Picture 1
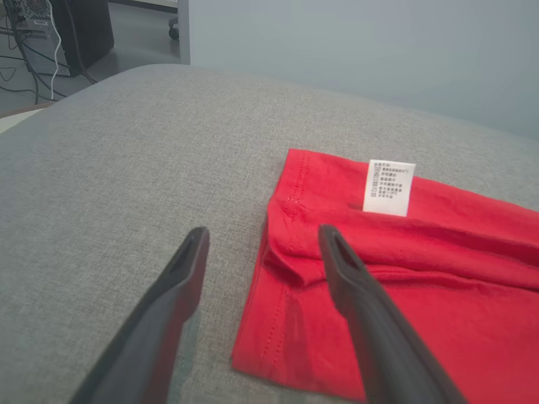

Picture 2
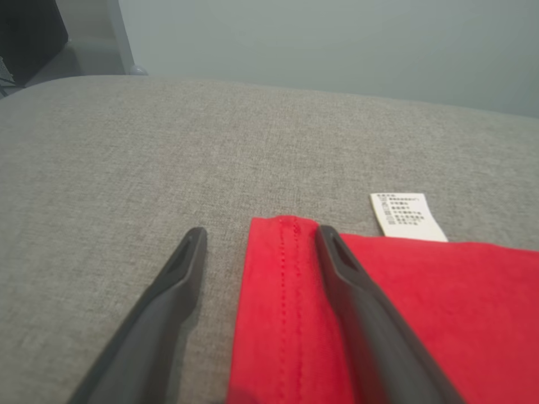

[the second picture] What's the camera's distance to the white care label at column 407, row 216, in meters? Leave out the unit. 0.126
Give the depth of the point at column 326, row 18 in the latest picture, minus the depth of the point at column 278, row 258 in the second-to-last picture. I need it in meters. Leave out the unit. 0.274
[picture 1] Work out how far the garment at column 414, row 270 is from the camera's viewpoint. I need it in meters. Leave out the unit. 0.162
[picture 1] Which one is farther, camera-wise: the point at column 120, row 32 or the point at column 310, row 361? point at column 120, row 32
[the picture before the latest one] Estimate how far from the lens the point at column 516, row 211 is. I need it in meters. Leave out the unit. 0.194
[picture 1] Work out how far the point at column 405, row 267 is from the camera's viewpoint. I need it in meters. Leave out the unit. 0.162
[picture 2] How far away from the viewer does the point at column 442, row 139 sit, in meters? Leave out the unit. 0.181
